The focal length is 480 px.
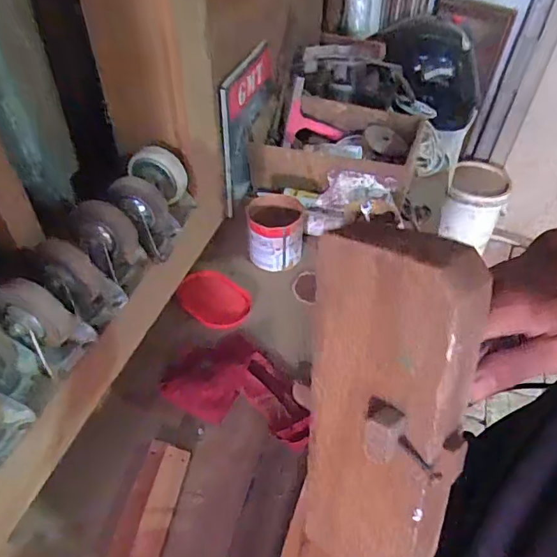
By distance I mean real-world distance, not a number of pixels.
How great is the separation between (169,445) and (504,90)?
6.047 feet

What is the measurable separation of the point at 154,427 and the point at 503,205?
183.9cm

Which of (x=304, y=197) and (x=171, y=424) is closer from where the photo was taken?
(x=171, y=424)

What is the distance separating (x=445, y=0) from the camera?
1859 millimetres

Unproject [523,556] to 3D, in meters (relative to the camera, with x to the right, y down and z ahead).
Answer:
(0.152, 0.173, 0.276)

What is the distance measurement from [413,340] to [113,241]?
441 millimetres

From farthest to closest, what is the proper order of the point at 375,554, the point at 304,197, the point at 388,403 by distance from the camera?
1. the point at 304,197
2. the point at 375,554
3. the point at 388,403

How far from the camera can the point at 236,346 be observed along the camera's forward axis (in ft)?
2.63

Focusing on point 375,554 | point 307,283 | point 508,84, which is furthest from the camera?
point 508,84

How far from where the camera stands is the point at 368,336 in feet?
0.69

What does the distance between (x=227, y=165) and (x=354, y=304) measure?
2.755 feet

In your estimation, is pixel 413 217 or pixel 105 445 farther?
pixel 413 217

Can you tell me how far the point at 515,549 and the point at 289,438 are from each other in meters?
0.39

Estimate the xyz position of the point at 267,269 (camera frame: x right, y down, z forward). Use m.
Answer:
(-0.019, -0.013, 0.952)

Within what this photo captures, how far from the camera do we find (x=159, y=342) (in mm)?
811

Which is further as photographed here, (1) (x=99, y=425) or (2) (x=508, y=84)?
(2) (x=508, y=84)

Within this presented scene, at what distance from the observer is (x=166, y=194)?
25.60 inches

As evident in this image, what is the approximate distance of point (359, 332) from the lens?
0.21 meters

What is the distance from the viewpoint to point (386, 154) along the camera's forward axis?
1.05 metres

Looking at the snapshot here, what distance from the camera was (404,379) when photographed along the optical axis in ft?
0.66

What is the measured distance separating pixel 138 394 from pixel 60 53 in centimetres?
54.4

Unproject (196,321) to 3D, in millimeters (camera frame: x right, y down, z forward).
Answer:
(-141, 79, 849)

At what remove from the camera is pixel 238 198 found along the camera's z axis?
1.06 metres
